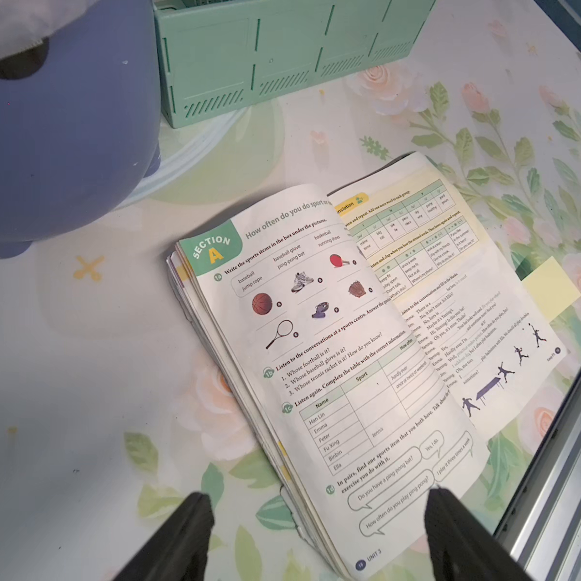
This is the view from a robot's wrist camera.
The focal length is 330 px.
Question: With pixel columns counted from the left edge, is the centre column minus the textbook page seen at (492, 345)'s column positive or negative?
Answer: Negative.

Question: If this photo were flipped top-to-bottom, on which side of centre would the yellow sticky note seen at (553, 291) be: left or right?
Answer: Right.

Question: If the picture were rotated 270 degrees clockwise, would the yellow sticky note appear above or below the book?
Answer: Above.

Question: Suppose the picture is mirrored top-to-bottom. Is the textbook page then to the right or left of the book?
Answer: Right.

